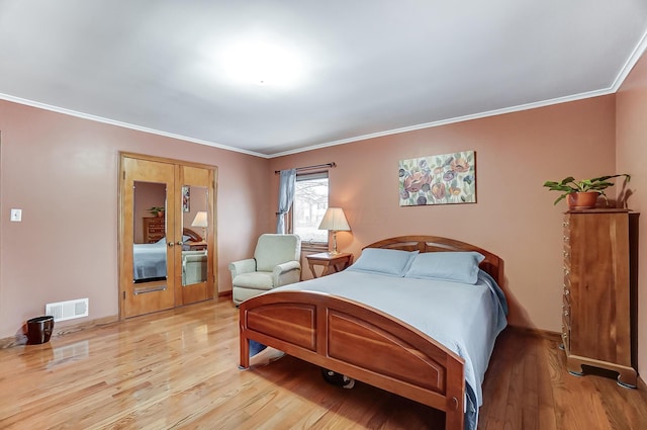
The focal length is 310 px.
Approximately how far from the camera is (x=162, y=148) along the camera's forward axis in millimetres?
4168

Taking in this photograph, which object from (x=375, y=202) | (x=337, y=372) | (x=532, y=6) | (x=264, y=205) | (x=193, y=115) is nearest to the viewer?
(x=532, y=6)

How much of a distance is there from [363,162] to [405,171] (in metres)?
0.68

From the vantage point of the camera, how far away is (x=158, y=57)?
223cm

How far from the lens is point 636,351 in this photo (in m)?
2.29

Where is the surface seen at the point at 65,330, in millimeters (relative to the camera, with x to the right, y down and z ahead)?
(-2791, 1245, 3338)

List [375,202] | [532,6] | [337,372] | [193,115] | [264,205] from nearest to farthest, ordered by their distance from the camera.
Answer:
[532,6] < [337,372] < [193,115] < [375,202] < [264,205]

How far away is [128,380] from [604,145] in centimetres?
455

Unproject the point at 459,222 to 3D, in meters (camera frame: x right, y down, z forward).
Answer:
(1.59, 0.08, 3.62)

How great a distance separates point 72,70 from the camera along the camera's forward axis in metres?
2.44

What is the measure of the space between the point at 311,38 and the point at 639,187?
261cm

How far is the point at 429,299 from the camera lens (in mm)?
2271

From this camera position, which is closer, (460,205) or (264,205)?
(460,205)

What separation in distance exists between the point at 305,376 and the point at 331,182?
2.92m

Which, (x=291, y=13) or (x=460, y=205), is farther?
(x=460, y=205)

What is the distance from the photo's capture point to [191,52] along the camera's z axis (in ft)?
7.07

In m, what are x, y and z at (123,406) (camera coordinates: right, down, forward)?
(-1.31, 1.25, 2.03)

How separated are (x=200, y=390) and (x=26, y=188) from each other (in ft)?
9.04

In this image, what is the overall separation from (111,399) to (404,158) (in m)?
3.73

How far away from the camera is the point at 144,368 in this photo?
2.54 m

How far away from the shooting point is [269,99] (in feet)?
9.93

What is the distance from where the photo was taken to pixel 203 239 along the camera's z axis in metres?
4.60

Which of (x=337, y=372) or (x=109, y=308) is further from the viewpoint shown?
(x=109, y=308)
